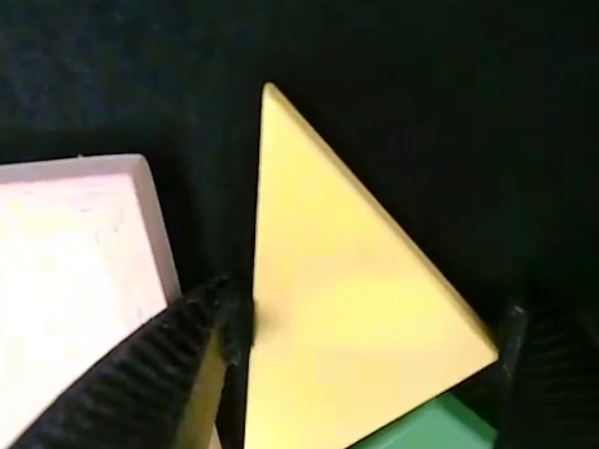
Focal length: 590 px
depth at the surface at (577, 419): 3.5 inches
the surface at (558, 121) camera range: 4.0 inches
sensor-to-surface at (568, 242) distance: 4.5 inches
the surface at (298, 300) depth: 4.8 inches
depth at the surface at (291, 38): 3.7 inches
